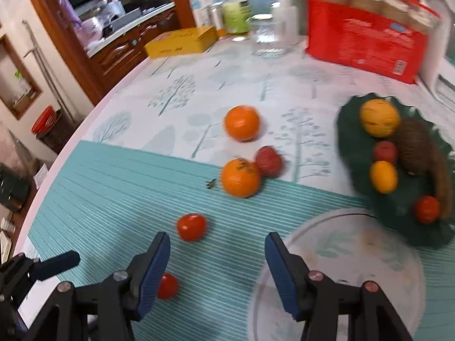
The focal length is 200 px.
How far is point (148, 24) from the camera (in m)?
1.20
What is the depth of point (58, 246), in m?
0.23
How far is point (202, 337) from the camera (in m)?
0.15
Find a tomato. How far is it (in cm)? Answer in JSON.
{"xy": [189, 226], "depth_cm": 18.4}
